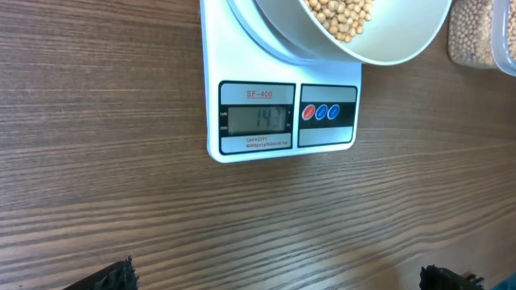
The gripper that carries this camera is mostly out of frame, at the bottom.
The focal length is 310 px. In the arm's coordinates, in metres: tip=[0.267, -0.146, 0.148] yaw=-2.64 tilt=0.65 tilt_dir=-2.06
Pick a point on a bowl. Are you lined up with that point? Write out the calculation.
Bowl: pixel (402, 27)
Spot straight below the gripper: (169, 192)
Error right in the image ≈ 0.159 m
Error up in the image ≈ 0.127 m
Image right, in the arm's axes = (cos(yaw), sin(yaw)) = (cos(-2.64), sin(-2.64)) = (-0.877, -0.481)
Image up, in the arm's axes = (-sin(yaw), cos(yaw)) = (0.481, -0.877)
Move = error right × image right + error up × image up = 0.159 × (-0.877, -0.481) + 0.127 × (0.481, -0.877) = (-0.078, -0.188) m
Goal = tip + move = (0.267, -0.146) + (-0.078, -0.188) = (0.189, -0.334) m
Distance to move = √((-0.078)² + (-0.188)²) = 0.204 m
Lined up (within 0.02 m)? 0.204 ≥ 0.02, so no
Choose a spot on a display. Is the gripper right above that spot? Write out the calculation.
Display: pixel (252, 119)
Spot straight below the gripper: (169, 192)
Error right in the image ≈ 0.060 m
Error up in the image ≈ 0.056 m
Image right, in the arm's axes = (cos(yaw), sin(yaw)) = (cos(-2.64), sin(-2.64)) = (-0.877, -0.481)
Image up, in the arm's axes = (-sin(yaw), cos(yaw)) = (0.481, -0.877)
Move = error right × image right + error up × image up = 0.060 × (-0.877, -0.481) + 0.056 × (0.481, -0.877) = (-0.026, -0.078) m
Goal = tip + move = (0.267, -0.146) + (-0.026, -0.078) = (0.241, -0.224) m
Distance to move = √((-0.026)² + (-0.078)²) = 0.082 m
Lined up (within 0.02 m)? 0.082 ≥ 0.02, so no
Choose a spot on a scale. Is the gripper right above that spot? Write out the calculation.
Scale: pixel (282, 94)
Spot straight below the gripper: (169, 192)
Error right in the image ≈ 0.086 m
Error up in the image ≈ 0.077 m
Image right, in the arm's axes = (cos(yaw), sin(yaw)) = (cos(-2.64), sin(-2.64)) = (-0.877, -0.481)
Image up, in the arm's axes = (-sin(yaw), cos(yaw)) = (0.481, -0.877)
Move = error right × image right + error up × image up = 0.086 × (-0.877, -0.481) + 0.077 × (0.481, -0.877) = (-0.038, -0.109) m
Goal = tip + move = (0.267, -0.146) + (-0.038, -0.109) = (0.229, -0.255) m
Distance to move = √((-0.038)² + (-0.109)²) = 0.115 m
Lined up (within 0.02 m)? 0.115 ≥ 0.02, so no
